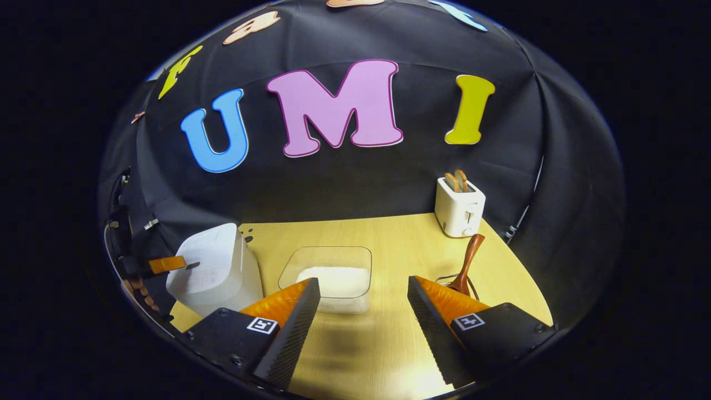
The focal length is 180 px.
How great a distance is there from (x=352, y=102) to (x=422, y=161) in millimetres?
316

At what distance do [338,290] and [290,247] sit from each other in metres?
0.295

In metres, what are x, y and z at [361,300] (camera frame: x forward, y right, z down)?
(0.290, 0.008, 0.200)

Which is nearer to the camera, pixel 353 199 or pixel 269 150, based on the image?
pixel 269 150

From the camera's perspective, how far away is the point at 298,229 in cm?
70.5

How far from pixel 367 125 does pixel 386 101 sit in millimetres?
96

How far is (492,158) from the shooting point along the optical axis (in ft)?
1.706

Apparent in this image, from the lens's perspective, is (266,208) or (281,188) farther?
(266,208)

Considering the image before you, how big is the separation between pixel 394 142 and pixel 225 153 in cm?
55.2

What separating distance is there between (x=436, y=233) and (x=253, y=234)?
29.53 inches

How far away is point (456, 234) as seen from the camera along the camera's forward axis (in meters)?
0.527

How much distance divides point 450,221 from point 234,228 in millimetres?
644

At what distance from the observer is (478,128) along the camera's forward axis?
456 millimetres

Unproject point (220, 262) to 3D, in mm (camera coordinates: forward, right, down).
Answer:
(270, -278, 132)

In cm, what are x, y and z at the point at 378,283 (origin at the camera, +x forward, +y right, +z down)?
(42.4, 5.6, 23.0)

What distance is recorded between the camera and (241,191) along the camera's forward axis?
59.7 cm

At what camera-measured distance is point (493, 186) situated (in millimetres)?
579

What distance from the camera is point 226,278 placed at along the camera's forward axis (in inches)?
9.30

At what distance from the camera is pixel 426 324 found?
0.086m

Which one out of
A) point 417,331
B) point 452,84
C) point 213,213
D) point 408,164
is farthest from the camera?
point 213,213

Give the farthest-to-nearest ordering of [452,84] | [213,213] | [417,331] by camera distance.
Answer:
[213,213], [452,84], [417,331]

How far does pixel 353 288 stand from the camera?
1.295ft

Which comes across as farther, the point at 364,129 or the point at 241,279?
the point at 364,129
